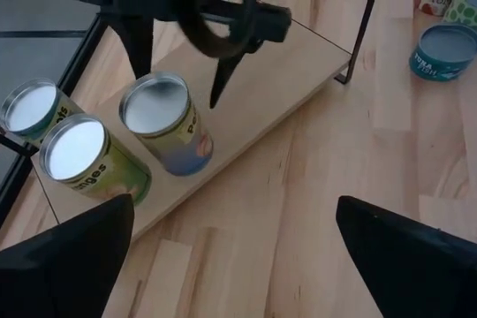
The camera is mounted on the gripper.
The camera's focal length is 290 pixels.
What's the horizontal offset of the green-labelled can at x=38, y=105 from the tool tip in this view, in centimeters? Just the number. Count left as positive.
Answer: 19.7
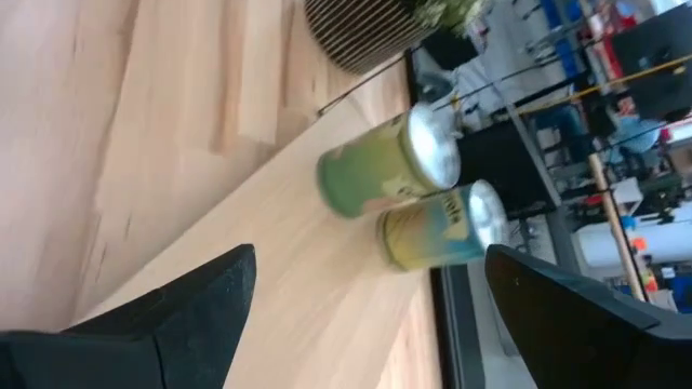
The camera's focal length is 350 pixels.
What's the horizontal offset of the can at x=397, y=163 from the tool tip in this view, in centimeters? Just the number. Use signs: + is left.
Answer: -2.7
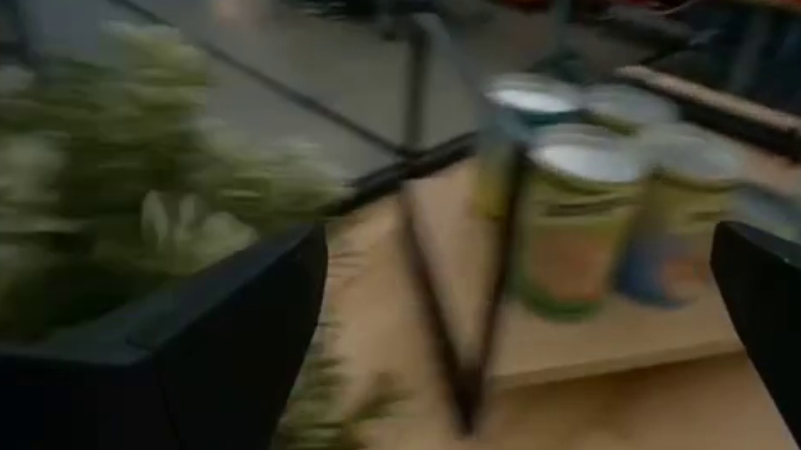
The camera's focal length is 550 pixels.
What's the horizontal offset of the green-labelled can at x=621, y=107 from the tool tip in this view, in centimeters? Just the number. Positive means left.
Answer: -9.0
